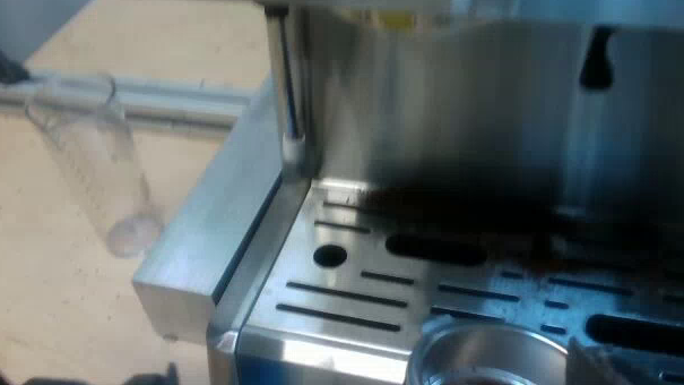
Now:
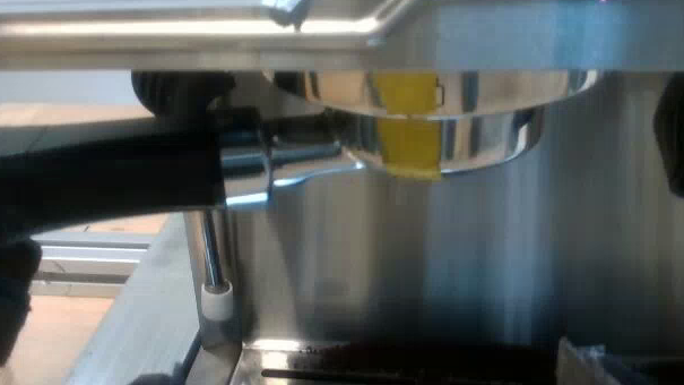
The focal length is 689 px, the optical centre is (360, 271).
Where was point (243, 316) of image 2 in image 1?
[314, 161]
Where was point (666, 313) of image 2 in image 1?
[630, 182]
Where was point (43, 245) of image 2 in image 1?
[169, 95]
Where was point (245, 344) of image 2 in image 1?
[314, 182]
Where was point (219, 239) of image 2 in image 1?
[297, 101]
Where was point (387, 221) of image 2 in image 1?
[419, 96]
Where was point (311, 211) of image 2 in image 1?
[364, 84]
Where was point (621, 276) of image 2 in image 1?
[595, 151]
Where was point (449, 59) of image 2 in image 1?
[408, 7]
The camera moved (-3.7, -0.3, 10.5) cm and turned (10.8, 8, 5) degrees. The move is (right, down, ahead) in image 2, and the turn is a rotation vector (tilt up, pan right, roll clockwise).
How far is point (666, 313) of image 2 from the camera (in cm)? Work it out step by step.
Match in image 1: (630, 182)
Lens distortion: small
Corrected for the turn = (630, 182) rotated by (-10.8, -8, -5) degrees = (519, 296)
Disparity in x = 519 − 666 = -147 px
Pixels from centre = 519 − 360 = 159 px
Depth = (focal length × move right − pixels from centre × move ahead) ÷ disparity = (689 × (-3.7) − 159 × 10.5) ÷ (-147) = (-2549.3 − 1669.5) ÷ (-147) = -4218.8 ÷ (-147) = 28.7 cm
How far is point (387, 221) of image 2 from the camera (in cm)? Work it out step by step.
Match in image 1: (419, 96)
Lens distortion: small
Corrected for the turn = (419, 96) rotated by (-10.8, -8, -5) degrees = (313, 229)
Disparity in x = 313 − 387 = -74 px
Pixels from centre = 313 − 360 = -47 px
Depth = (focal length × move right − pixels from centre × move ahead) ÷ disparity = (689 × (-3.7) − (-47) × 10.5) ÷ (-74) = (-2549.3 − (-493.5)) ÷ (-74) = -2055.8 ÷ (-74) = 27.8 cm
